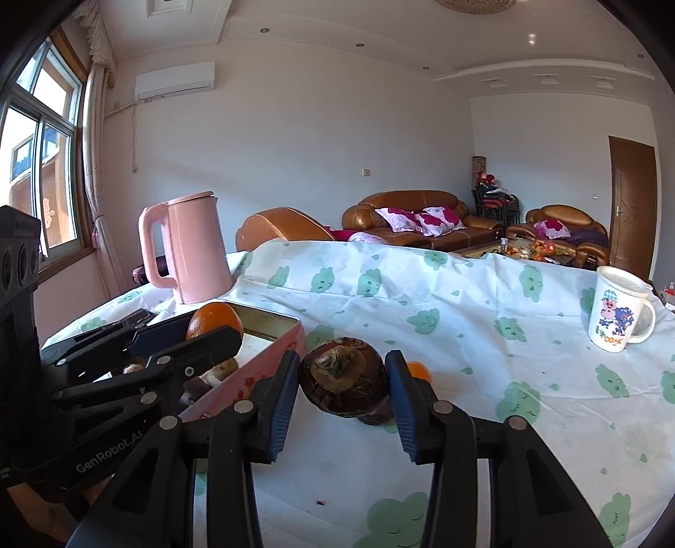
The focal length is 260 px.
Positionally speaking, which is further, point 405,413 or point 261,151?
point 261,151

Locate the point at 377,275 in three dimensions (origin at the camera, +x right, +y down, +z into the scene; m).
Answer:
(0.064, -0.026, 0.450)

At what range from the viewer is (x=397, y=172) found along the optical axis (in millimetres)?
3080

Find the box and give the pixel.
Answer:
(269, 337)

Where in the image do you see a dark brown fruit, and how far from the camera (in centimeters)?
(343, 375), 10.4 centimeters

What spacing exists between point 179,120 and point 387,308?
101.92 inches

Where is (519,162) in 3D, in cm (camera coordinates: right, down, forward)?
(290.6, -209.7, 309.9)

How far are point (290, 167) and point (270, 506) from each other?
2.715 metres

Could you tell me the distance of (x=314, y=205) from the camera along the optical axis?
2664 mm

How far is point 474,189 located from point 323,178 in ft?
8.826

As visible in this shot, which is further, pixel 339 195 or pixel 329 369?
pixel 339 195

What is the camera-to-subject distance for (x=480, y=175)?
11.798 ft

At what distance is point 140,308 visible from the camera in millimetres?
426

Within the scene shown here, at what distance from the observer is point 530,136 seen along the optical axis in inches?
107.97

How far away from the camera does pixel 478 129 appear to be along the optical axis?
11.557 feet

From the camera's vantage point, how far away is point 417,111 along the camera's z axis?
2955 millimetres

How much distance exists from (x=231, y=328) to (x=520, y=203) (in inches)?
181.89

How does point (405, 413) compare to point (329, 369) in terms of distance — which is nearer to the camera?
point (405, 413)

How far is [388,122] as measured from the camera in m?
2.798
